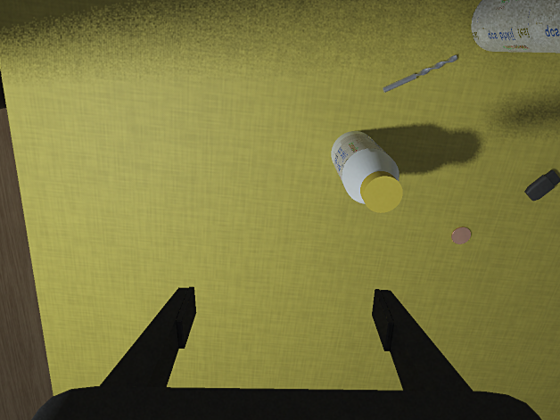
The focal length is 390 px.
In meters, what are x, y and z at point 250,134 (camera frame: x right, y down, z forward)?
(-0.031, -0.079, 0.407)

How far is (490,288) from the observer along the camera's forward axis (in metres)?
0.482

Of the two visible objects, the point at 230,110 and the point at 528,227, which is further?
the point at 528,227

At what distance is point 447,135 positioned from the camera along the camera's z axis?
1.339 ft

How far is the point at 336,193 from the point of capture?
43.3 cm

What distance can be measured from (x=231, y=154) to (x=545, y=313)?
44.2 cm

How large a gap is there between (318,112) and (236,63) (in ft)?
0.311

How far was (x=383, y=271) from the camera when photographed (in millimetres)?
472

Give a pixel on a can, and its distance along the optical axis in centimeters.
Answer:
[520, 23], 29.1 centimeters

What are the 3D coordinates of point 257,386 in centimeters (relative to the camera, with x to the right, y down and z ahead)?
(-3.2, 24.6, 54.3)

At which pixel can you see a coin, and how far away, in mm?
(460, 235), 451 mm

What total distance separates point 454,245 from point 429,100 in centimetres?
17.5

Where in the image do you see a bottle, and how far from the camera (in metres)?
[366, 171], 0.311 metres

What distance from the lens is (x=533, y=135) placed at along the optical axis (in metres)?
0.408

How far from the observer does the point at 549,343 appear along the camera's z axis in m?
0.516

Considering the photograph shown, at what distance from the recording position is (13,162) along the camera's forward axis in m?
1.275

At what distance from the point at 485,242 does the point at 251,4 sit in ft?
1.197

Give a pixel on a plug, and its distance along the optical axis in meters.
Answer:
[542, 185], 0.422 meters

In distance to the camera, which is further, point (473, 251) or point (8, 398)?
point (8, 398)

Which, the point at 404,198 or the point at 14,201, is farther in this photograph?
the point at 14,201

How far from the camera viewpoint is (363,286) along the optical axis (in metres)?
0.480
